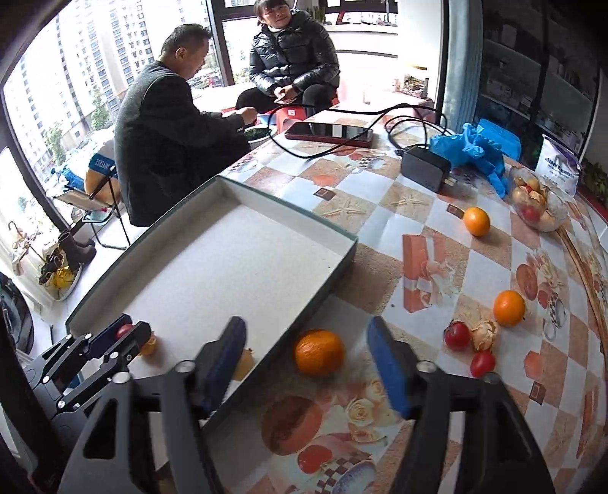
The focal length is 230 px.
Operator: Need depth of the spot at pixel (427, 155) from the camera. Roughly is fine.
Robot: Roughly 268 mm.
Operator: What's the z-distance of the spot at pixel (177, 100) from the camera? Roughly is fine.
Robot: Roughly 528 mm.
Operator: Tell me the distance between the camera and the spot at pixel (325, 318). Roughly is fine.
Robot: Roughly 193 mm.
